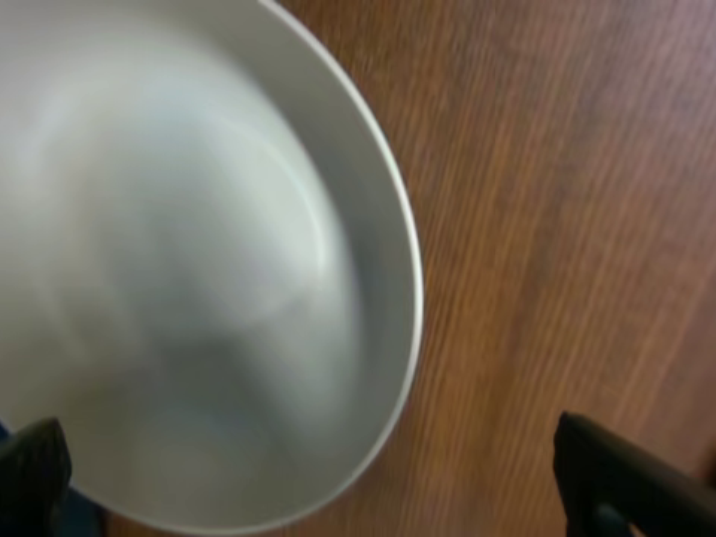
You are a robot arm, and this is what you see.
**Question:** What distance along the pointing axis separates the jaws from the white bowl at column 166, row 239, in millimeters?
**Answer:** 126

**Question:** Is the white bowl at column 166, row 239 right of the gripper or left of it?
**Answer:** left

